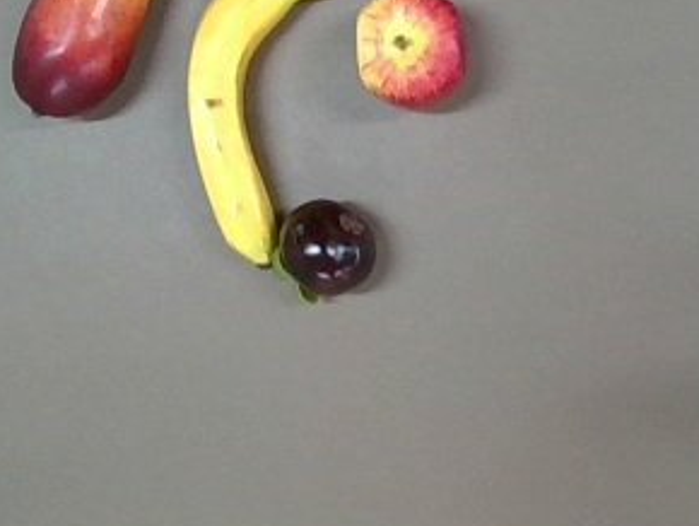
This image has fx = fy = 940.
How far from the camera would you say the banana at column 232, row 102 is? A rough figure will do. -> Approx. 59 cm
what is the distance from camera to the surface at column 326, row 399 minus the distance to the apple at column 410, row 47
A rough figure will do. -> Approx. 9 cm
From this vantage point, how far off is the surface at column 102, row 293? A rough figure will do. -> Approx. 66 cm
